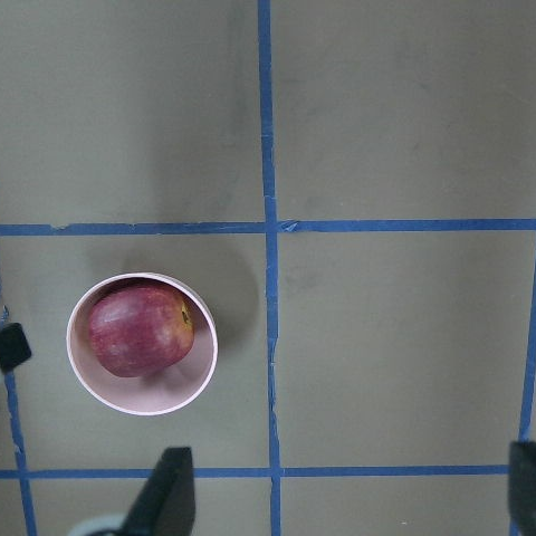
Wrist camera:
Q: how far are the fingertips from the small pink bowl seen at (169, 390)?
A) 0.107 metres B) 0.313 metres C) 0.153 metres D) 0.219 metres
B
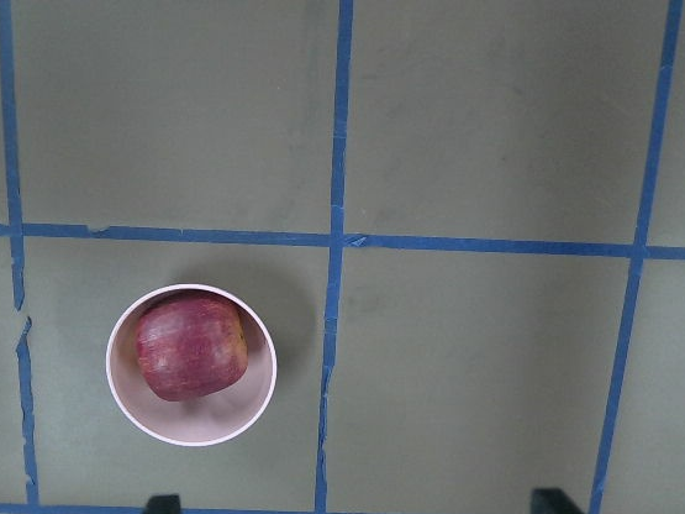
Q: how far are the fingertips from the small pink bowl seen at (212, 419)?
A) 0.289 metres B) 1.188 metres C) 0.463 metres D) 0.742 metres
A
